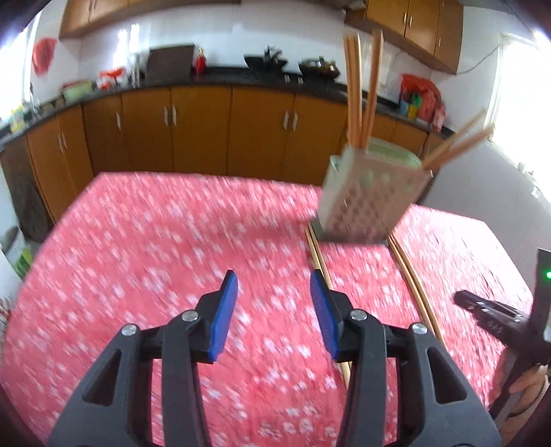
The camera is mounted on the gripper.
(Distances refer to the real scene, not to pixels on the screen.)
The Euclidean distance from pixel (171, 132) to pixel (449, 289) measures 58.0 in.
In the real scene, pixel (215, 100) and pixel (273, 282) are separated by 47.2 in, point to point.
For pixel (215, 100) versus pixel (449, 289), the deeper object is pixel (215, 100).
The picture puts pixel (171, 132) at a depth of 44.9 in.
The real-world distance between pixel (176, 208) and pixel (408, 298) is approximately 14.2 in.
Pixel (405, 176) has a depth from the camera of 8.6 in.
